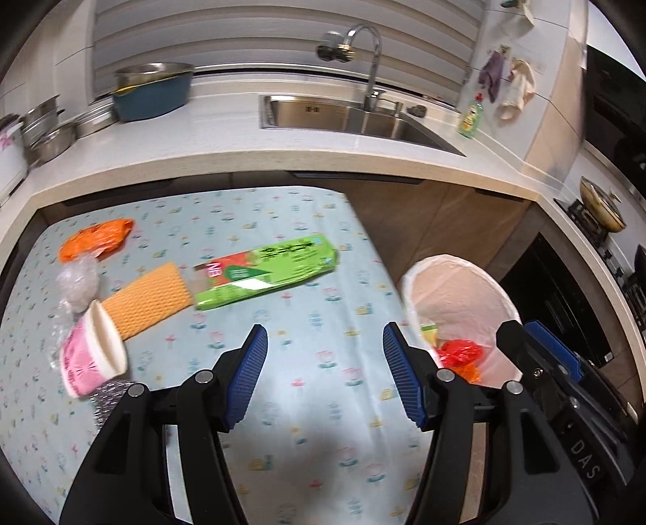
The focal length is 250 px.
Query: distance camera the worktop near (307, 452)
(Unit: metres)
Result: That's 0.165 m.
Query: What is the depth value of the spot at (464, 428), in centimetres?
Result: The spot at (464, 428) sits about 5.0 cm away.
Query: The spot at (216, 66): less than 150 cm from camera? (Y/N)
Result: Y
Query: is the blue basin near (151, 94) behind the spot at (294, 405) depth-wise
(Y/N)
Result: Y
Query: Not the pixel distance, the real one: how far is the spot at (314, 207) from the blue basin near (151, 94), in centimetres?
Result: Somewhere around 58.3 cm.
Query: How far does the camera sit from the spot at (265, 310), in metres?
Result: Somewhere near 0.257 m.
